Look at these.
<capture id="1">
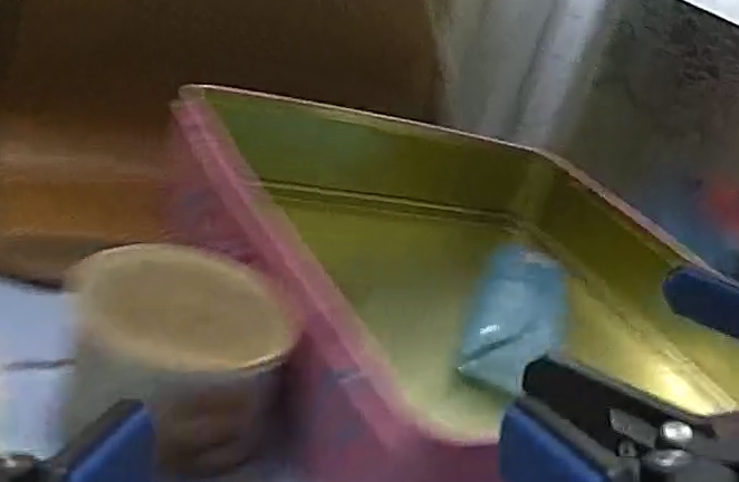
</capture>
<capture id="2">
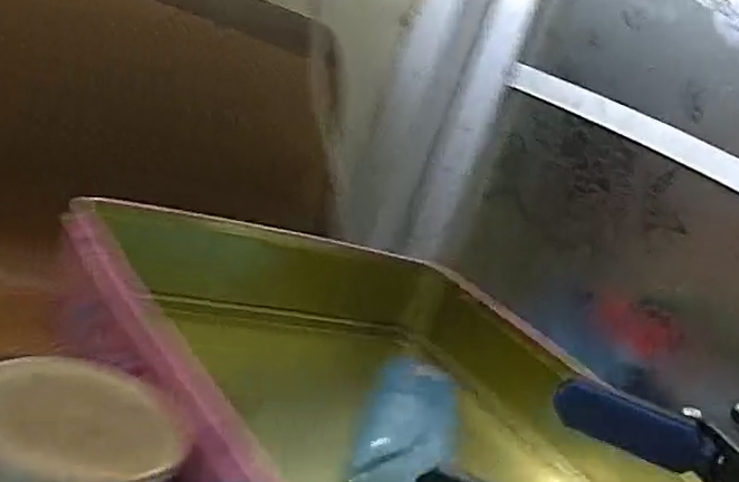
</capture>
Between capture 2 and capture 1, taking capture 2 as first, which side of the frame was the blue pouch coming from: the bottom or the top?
the bottom
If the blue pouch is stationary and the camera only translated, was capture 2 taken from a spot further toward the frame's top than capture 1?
yes
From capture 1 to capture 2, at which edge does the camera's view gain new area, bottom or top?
top
